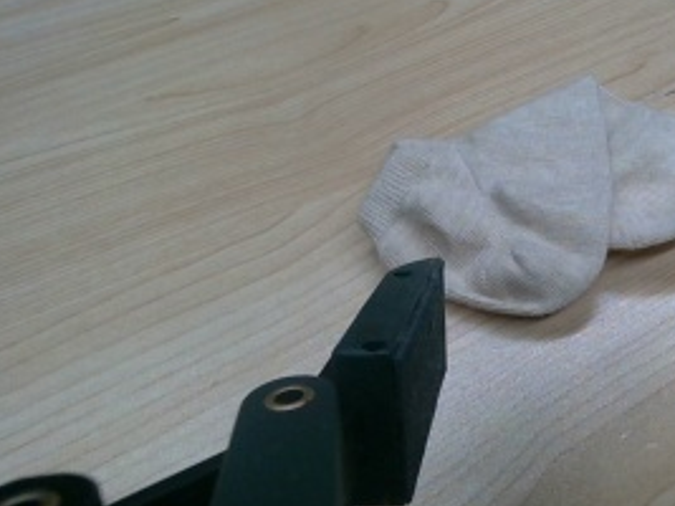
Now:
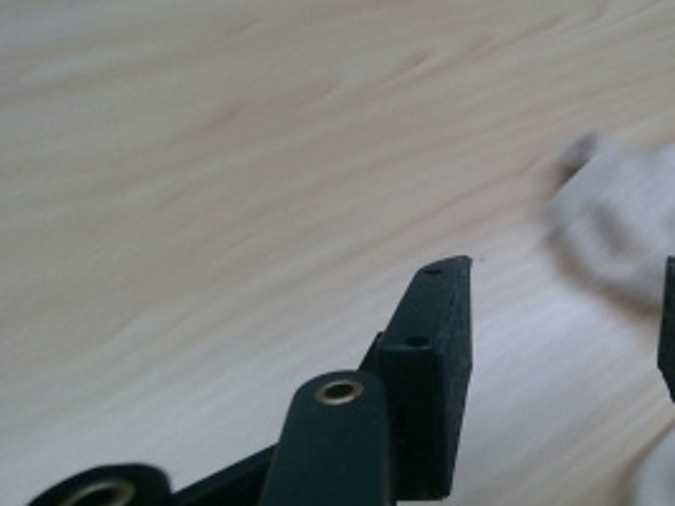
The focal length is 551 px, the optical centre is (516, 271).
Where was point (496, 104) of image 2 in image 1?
[603, 12]
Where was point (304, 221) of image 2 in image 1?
[435, 122]
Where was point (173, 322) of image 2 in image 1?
[331, 209]
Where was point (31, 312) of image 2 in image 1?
[213, 205]
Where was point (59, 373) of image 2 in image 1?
[243, 251]
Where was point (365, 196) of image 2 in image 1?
[487, 98]
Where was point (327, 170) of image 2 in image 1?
[449, 79]
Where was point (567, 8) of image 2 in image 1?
out of view
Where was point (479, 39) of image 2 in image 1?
out of view
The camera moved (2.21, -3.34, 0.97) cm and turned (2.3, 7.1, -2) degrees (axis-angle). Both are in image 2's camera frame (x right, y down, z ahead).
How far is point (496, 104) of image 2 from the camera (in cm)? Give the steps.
In image 1: (603, 12)
Lens distortion: small
Corrected for the turn = (603, 12) rotated by (-2.3, -7.1, 2) degrees = (541, 43)
Parallax in y = 43 - 104 = -61 px
Pixels from centre = 43 - 271 = -228 px
Depth = (focal length * move down - pixels from centre * move ahead) / parallax = (551 * (-3.34) - (-228) * 0.97) / (-61) = (-1840.34 - (-221.16)) / (-61) = -1619.18 / (-61) = 26.5 cm
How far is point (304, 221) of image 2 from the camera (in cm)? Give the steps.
In image 1: (435, 122)
Lens distortion: small
Corrected for the turn = (435, 122) rotated by (-2.3, -7.1, 2) degrees = (370, 138)
Parallax in y = 138 - 221 = -83 px
Pixels from centre = 138 - 271 = -133 px
Depth = (focal length * move down - pixels from centre * move ahead) / parallax = (551 * (-3.34) - (-133) * 0.97) / (-83) = (-1840.34 - (-129.01)) / (-83) = -1711.33 / (-83) = 20.6 cm
